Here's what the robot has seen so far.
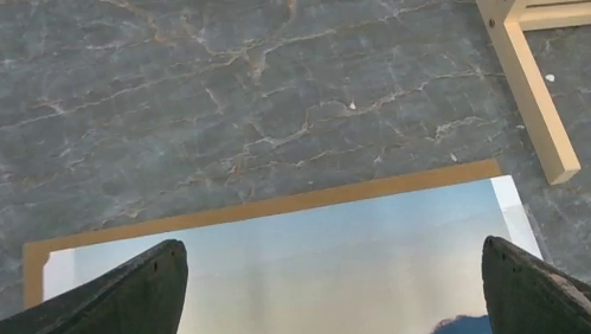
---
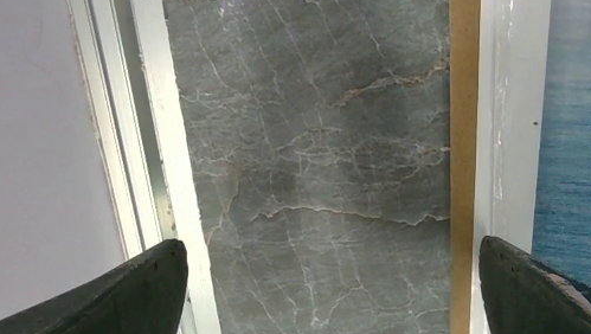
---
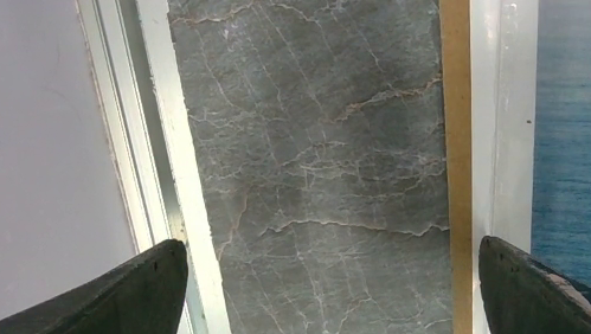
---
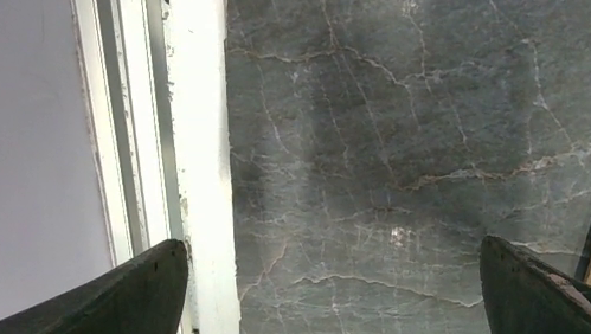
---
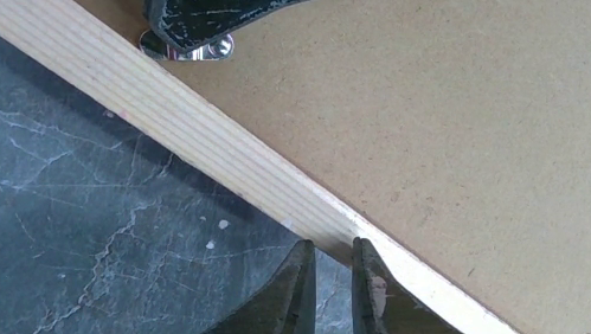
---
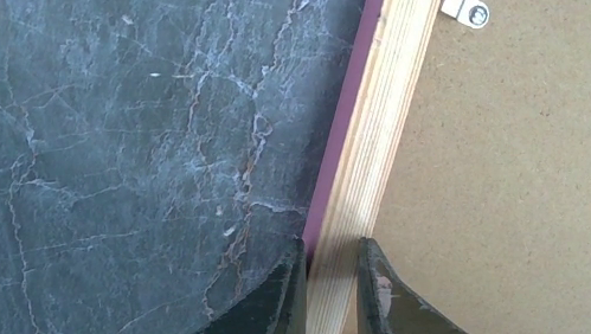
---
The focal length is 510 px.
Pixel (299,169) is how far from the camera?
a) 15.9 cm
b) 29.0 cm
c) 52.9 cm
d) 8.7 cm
a
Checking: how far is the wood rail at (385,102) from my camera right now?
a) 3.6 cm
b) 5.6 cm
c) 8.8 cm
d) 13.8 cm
d
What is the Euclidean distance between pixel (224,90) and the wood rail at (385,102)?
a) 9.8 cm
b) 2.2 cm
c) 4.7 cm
c
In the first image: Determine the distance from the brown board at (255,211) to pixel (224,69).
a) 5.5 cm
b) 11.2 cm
b
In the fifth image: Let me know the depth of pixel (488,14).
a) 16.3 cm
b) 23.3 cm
a
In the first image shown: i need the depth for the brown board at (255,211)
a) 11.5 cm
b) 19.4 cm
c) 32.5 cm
c
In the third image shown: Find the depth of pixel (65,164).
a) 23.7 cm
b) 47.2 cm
a
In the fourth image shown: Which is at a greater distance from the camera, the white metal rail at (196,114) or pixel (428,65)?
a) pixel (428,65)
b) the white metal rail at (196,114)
b
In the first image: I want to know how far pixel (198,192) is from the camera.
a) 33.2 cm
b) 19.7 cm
a
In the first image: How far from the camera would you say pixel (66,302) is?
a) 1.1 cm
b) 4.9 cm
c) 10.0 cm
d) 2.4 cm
c
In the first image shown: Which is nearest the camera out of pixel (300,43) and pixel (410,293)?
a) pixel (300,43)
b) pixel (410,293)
b
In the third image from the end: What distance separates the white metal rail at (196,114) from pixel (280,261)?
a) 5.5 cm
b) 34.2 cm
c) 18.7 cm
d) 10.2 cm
a
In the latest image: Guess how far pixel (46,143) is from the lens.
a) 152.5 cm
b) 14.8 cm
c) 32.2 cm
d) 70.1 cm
b
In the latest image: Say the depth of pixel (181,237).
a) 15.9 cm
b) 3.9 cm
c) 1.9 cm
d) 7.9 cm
a
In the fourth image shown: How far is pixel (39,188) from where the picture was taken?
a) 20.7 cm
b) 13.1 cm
a
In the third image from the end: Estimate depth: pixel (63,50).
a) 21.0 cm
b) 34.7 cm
a
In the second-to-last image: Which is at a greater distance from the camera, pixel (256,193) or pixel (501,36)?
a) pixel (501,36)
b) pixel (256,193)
a
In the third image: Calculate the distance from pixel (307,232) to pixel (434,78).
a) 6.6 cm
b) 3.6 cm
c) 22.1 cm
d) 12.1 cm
a
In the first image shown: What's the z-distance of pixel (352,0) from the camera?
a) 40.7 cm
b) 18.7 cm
a
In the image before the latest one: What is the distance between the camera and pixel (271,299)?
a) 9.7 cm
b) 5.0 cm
a
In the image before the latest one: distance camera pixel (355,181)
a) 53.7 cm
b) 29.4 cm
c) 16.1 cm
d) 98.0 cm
c
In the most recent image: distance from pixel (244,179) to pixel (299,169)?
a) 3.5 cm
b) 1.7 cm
b
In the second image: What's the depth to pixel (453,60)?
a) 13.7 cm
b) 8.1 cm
a
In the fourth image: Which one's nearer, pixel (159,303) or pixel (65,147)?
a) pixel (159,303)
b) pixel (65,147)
a
